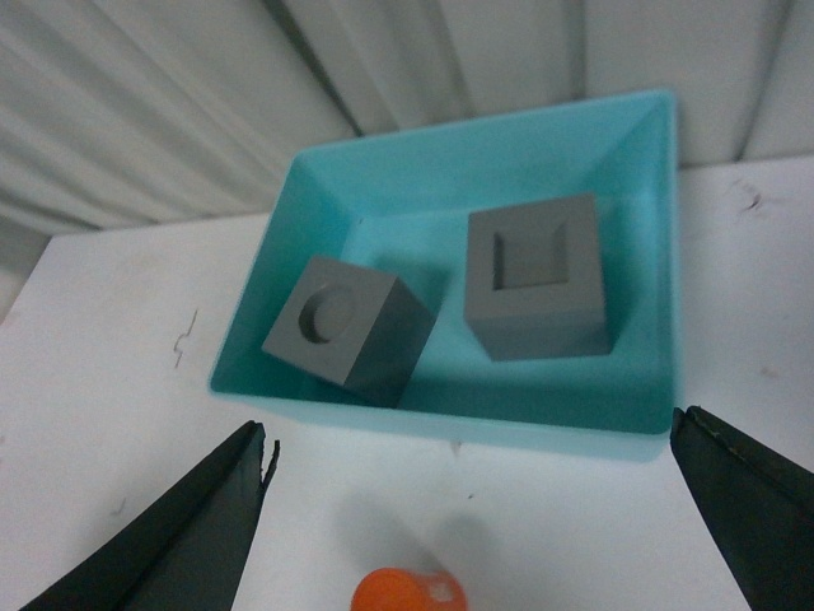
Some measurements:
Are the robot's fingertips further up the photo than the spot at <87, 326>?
no
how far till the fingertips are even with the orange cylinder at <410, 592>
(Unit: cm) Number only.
8.8
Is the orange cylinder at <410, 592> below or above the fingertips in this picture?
below
